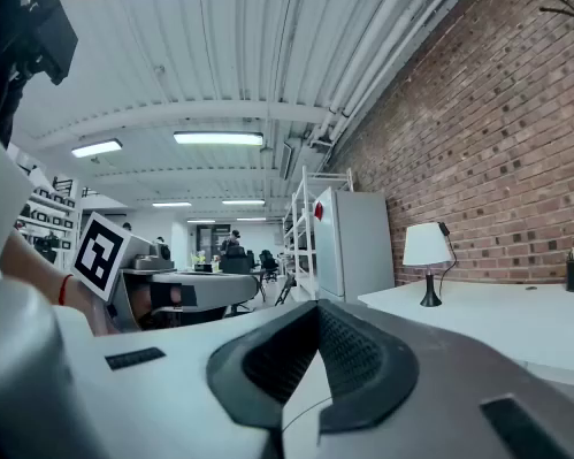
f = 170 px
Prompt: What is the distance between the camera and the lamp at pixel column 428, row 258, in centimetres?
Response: 54.3 centimetres.

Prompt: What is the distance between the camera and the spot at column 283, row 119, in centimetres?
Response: 203.6 centimetres.

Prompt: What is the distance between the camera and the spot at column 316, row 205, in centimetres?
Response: 152.5 centimetres.

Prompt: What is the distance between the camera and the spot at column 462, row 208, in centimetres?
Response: 70.1 centimetres.

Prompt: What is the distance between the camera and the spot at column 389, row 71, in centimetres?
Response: 108.1 centimetres.

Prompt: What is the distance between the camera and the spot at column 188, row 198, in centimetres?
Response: 462.6 centimetres.

